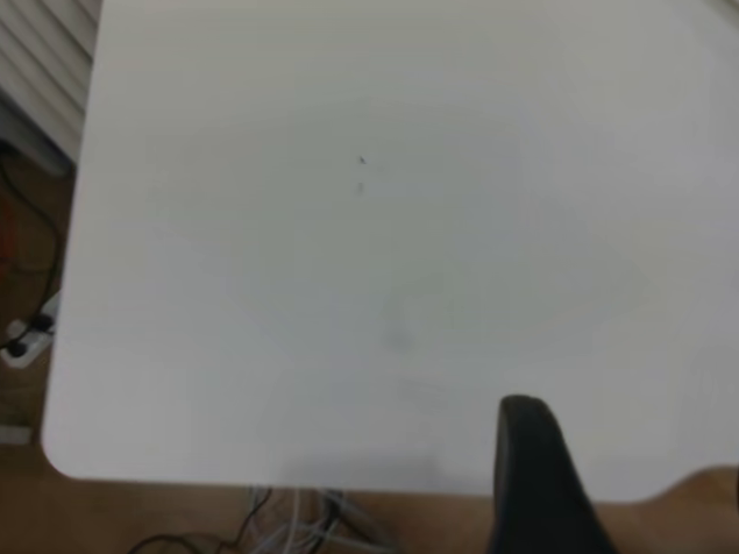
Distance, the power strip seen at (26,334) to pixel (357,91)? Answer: 1.083 m
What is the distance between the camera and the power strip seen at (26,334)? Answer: 1.386 m
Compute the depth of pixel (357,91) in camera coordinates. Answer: 0.558 m
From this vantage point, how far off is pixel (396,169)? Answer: 0.538 m
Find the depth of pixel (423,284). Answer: 0.513 m
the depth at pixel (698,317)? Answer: 0.485 m
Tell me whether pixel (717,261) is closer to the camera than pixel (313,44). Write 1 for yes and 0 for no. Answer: 1
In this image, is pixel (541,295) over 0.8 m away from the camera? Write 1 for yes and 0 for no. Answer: 0
